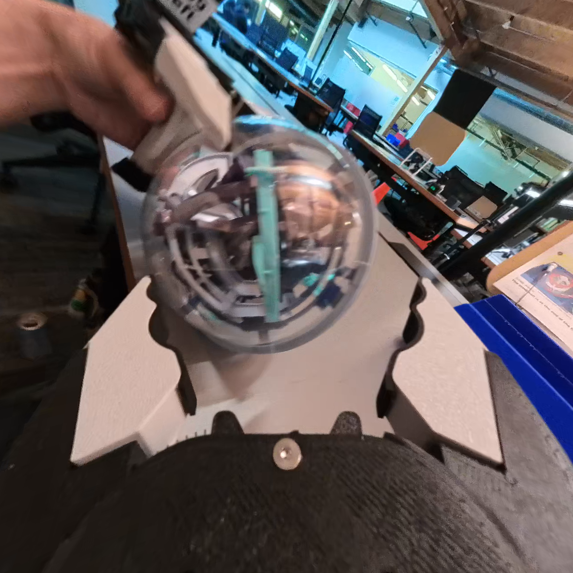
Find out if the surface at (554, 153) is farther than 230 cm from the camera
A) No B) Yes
B
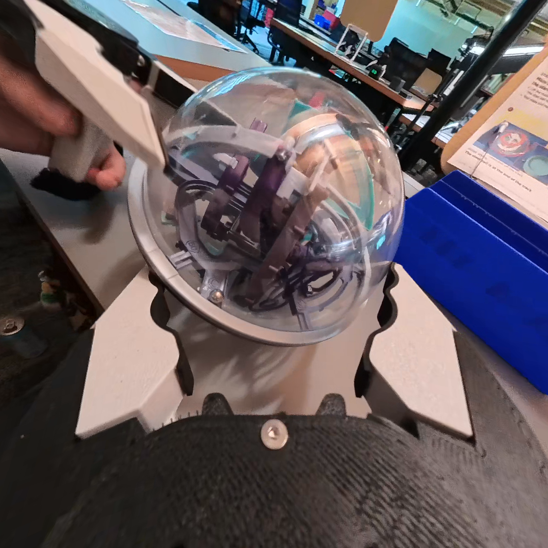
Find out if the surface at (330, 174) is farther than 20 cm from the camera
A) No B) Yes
A
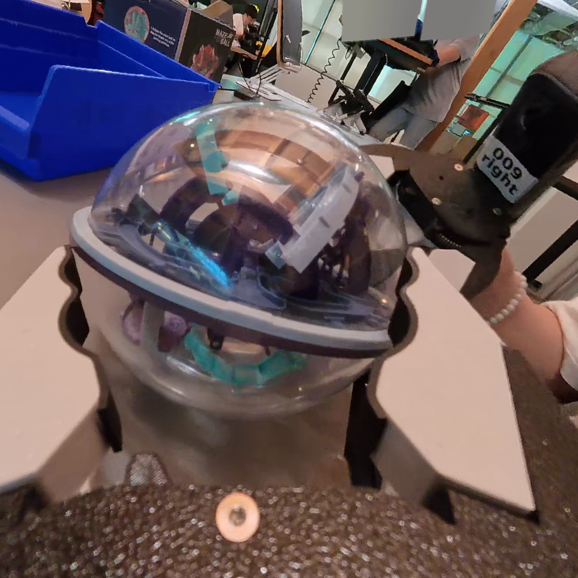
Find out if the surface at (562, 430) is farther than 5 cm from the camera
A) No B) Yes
B
